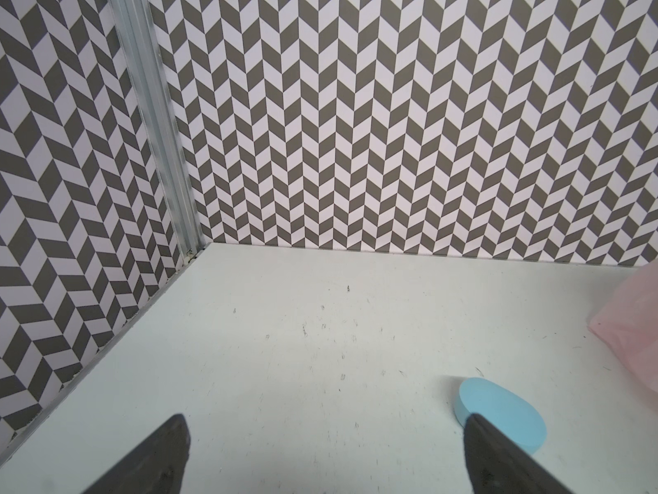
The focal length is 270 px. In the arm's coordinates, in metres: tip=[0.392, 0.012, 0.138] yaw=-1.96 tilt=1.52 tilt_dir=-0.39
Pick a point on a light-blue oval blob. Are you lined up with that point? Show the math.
Light-blue oval blob: pixel (484, 398)
Going straight down, the gripper lands: below the image
Error right in the image ≈ 0.145 m
Error up in the image ≈ 0.091 m
Image right, in the arm's axes = (cos(yaw), sin(yaw)) = (cos(-1.96), sin(-1.96)) = (-0.379, -0.925)
Image up, in the arm's axes = (-sin(yaw), cos(yaw)) = (0.925, -0.379)
Move = error right × image right + error up × image up = 0.145 × (-0.379, -0.925) + 0.091 × (0.925, -0.379) = (0.029, -0.169) m
Target = tip + move = (0.392, 0.012) + (0.029, -0.169) = (0.421, -0.157) m
Distance to move = √(0.029² + (-0.169)²) = 0.171 m
Lined up (within 0.02 m)? 0.171 ≥ 0.02, so no
